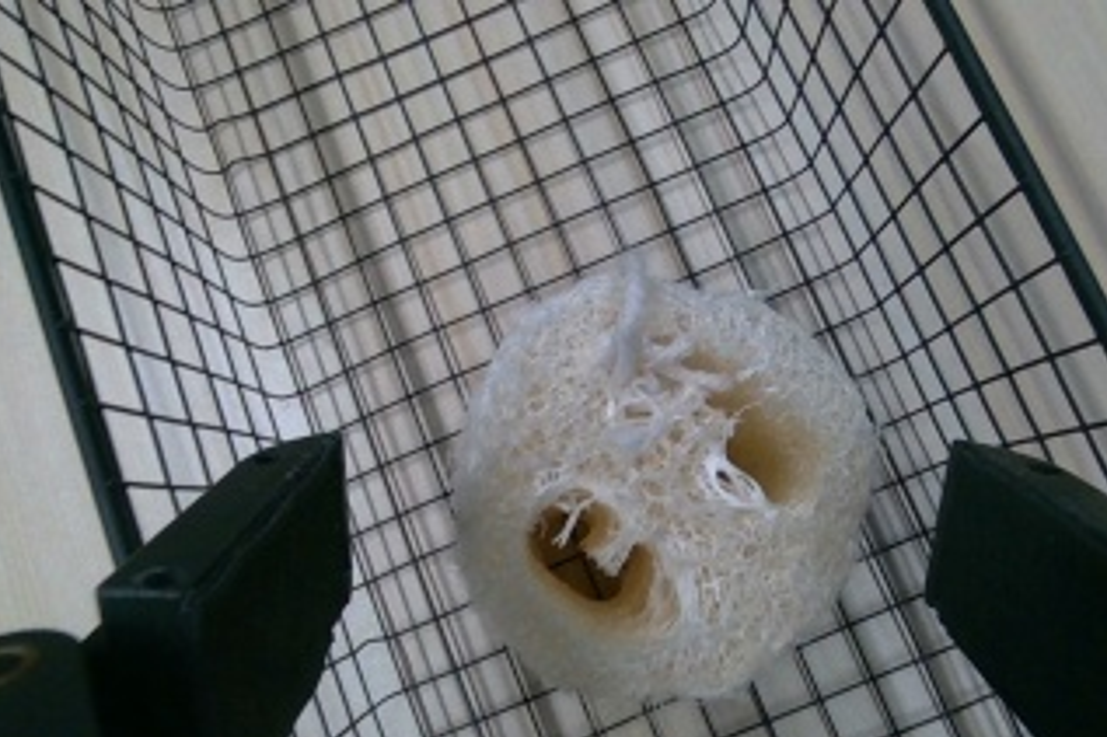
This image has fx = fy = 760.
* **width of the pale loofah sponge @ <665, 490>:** 5.9 centimeters
